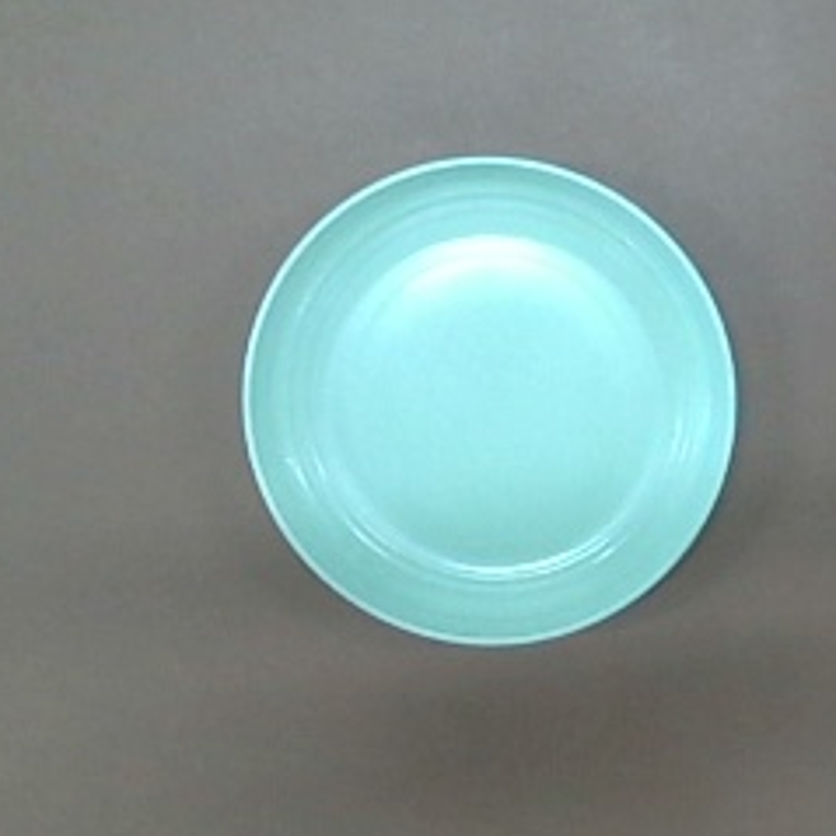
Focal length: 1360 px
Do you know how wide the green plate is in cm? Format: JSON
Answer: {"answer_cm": 19.6}
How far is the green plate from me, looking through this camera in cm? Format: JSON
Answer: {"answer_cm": 56.2}
